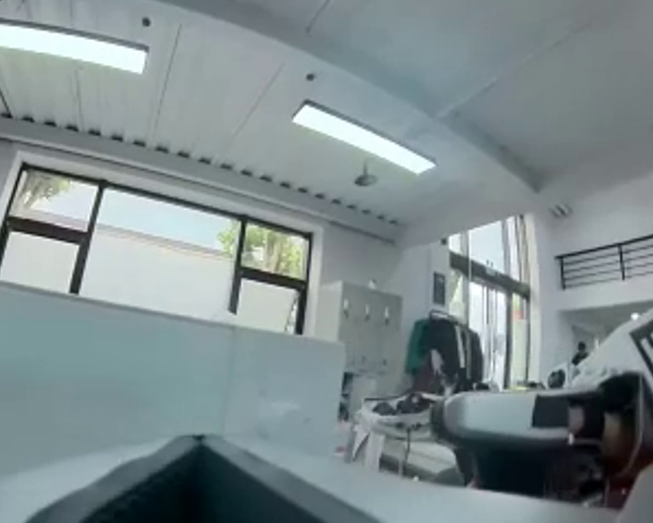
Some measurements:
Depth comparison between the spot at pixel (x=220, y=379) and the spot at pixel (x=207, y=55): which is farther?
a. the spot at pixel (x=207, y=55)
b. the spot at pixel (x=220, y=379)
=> a
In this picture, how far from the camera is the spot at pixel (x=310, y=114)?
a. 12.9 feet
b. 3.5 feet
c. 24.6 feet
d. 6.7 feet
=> d
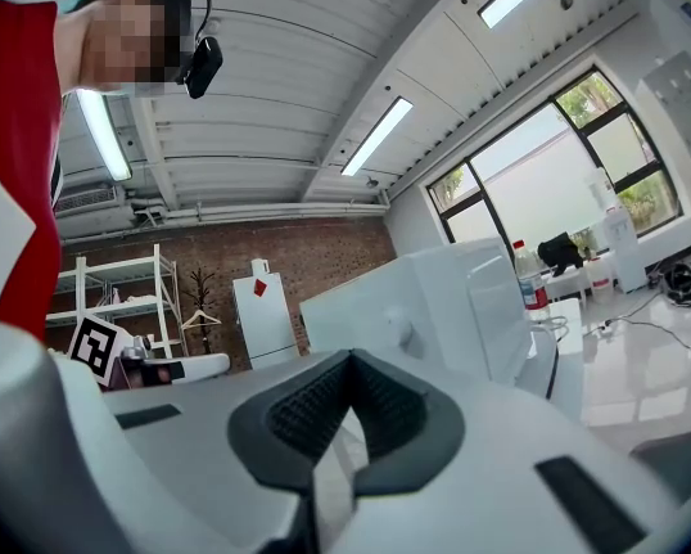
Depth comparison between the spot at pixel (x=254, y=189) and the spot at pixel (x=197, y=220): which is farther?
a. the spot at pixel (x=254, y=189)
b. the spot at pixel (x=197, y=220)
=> a
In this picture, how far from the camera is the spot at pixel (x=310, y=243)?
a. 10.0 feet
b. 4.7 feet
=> a
